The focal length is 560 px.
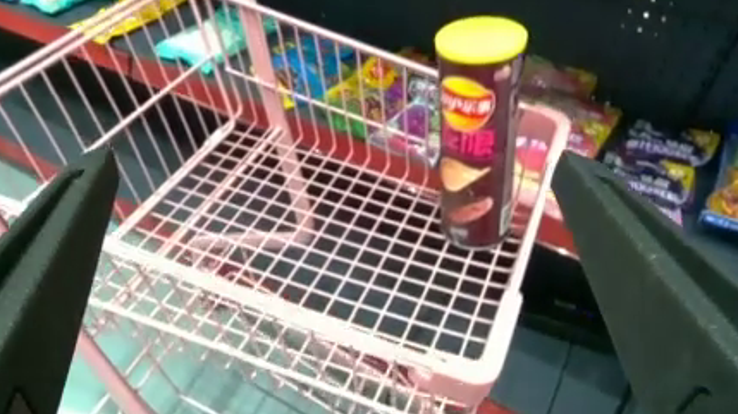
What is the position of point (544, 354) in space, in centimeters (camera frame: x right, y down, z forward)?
(31.1, 26.8, 106.2)

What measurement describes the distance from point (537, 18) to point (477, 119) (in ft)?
1.660

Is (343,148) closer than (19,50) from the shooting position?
Yes

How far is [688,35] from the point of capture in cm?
82.2

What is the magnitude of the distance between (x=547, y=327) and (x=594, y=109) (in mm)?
411

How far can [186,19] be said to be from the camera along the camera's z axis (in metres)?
1.032

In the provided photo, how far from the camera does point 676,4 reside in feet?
2.637

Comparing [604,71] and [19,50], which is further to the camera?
[19,50]

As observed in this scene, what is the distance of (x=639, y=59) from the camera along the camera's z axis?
0.866 meters

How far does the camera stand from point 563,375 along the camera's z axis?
1.037 m

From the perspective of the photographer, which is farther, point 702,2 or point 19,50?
point 19,50

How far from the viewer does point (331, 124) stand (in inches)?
31.11

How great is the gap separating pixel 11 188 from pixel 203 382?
892 mm

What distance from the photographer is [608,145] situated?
84.3 cm

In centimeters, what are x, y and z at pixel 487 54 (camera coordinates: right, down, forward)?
(8.8, -11.6, 43.4)

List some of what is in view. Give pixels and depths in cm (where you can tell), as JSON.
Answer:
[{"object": "pink cart", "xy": [74, 64]}, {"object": "chip can", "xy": [480, 131], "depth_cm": 47.5}]

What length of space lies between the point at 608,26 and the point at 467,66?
520mm

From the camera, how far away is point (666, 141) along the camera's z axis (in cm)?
84.3
